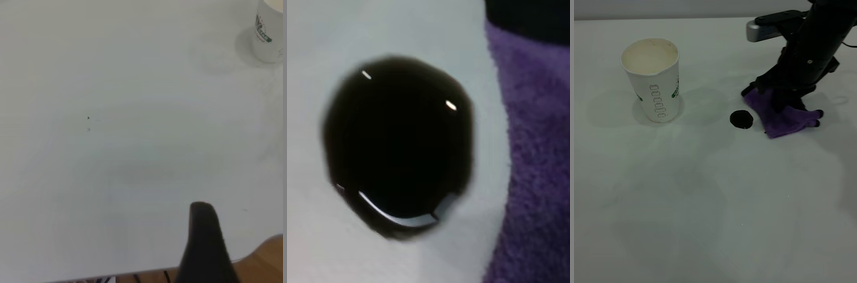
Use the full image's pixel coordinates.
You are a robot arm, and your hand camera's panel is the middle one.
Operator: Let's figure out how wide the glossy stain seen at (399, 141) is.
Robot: I'd say 1.5 inches.
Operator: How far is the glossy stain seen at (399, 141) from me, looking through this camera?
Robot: About 5.4 inches from the camera.
